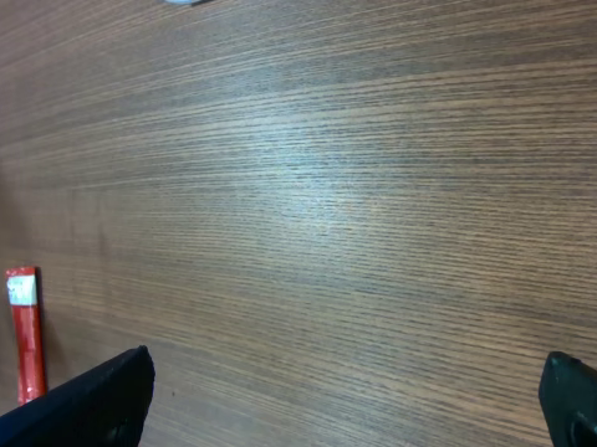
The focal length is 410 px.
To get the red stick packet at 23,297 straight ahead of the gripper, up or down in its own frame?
The gripper should go down.
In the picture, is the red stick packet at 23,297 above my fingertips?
Yes.
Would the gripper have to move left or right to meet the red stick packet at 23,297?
That's left.
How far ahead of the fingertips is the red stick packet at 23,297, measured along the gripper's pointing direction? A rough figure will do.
Around 203 millimetres forward.
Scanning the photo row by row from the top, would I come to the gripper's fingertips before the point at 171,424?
Yes.
